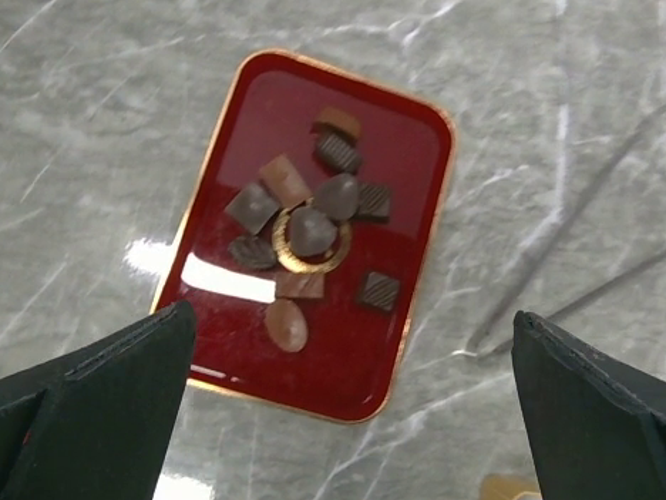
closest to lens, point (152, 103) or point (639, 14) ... Point (152, 103)
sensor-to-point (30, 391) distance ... 90 mm
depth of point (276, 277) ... 383 mm
